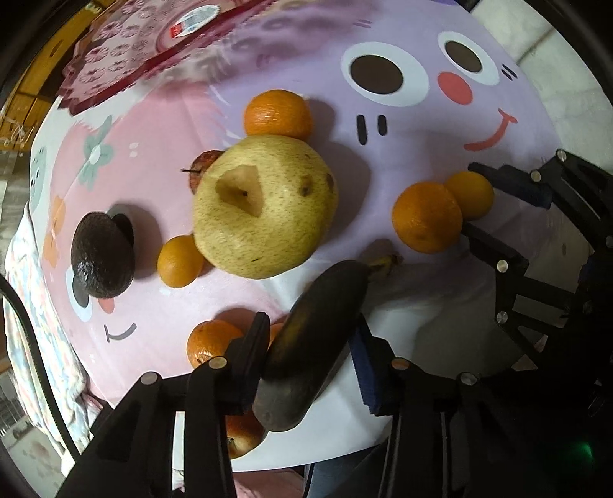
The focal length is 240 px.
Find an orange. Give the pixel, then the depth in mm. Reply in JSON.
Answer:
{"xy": [278, 113], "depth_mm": 105}

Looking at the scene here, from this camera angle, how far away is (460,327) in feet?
0.48

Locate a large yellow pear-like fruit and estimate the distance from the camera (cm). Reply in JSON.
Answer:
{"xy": [264, 207], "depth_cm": 9.0}

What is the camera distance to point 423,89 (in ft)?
0.40

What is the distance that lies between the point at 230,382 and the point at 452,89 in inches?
9.01

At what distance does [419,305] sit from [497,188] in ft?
0.32

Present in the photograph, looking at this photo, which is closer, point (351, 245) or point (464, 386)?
point (464, 386)

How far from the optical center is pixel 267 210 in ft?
0.29

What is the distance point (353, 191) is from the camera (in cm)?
14.0

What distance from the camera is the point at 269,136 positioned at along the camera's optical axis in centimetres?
9.3

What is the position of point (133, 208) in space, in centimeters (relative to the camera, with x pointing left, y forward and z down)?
(14.3, 15.5, -4.3)

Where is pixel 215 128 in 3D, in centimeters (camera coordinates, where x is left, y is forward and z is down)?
(6.4, 14.1, -9.3)

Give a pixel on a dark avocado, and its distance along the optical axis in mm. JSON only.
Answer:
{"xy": [104, 257], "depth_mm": 120}

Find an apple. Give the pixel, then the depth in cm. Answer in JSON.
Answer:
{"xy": [245, 433], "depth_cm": 12.3}

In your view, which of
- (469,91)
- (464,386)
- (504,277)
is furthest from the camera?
(469,91)

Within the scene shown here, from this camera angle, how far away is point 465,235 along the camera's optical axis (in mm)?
117

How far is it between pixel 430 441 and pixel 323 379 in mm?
61

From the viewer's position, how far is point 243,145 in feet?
0.30

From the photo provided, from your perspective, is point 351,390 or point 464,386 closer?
point 464,386

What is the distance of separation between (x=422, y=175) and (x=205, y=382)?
16.1cm

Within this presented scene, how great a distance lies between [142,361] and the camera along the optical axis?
0.18 metres

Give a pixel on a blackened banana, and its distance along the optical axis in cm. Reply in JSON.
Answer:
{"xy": [310, 345], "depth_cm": 9.2}
